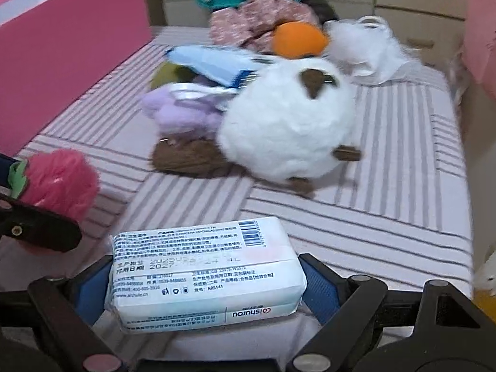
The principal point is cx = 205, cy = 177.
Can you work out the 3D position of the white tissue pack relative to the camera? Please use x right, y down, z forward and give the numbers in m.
0.000, 0.034, 0.131
